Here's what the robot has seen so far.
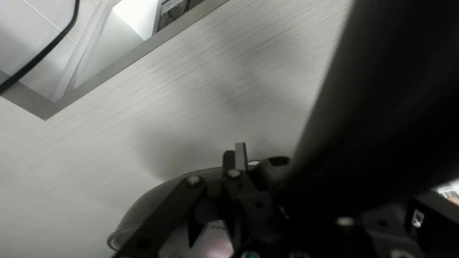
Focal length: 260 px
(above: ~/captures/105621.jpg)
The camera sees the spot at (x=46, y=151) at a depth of four hundred twenty-five millimetres.
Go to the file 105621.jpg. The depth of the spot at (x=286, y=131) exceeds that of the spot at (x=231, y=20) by one hundred fifty-one millimetres.
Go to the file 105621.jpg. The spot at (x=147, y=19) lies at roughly seven hundred six millimetres from the camera.
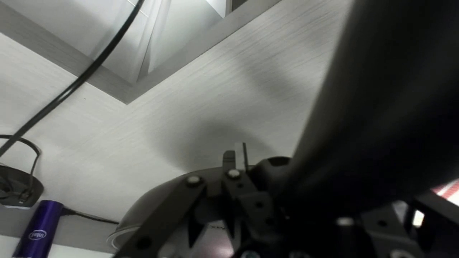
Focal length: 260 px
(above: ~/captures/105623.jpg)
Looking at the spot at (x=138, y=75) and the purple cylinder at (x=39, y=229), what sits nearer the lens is the spot at (x=138, y=75).
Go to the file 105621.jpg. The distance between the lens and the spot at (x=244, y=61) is three hundred thirty millimetres.
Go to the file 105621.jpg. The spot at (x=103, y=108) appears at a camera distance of three hundred sixty-eight millimetres.
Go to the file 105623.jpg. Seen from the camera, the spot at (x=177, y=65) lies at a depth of three hundred thirteen millimetres.
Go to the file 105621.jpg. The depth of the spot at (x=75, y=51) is five hundred thirty-five millimetres.
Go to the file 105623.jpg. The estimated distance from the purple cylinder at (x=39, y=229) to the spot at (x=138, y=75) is six hundred sixteen millimetres.
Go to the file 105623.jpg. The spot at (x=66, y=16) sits three hundred eighty-one millimetres from the camera.
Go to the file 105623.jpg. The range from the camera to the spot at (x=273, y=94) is three hundred thirty-seven millimetres.
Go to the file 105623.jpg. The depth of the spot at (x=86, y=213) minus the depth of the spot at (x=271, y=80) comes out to five hundred sixty-two millimetres.
